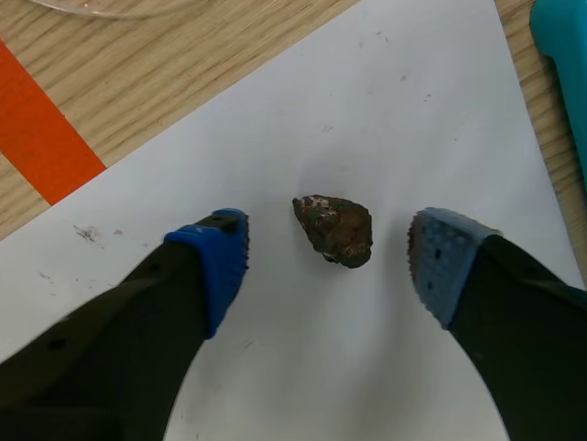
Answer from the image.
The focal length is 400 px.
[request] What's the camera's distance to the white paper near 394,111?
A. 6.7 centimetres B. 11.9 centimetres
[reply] B
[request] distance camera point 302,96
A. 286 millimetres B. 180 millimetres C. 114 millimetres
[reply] C
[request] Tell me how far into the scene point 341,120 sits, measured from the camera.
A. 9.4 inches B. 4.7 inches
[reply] B
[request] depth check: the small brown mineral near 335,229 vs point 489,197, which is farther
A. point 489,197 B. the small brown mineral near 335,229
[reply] A
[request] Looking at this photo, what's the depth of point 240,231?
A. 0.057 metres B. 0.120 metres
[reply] B
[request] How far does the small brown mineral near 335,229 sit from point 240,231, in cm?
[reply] 2.9 centimetres
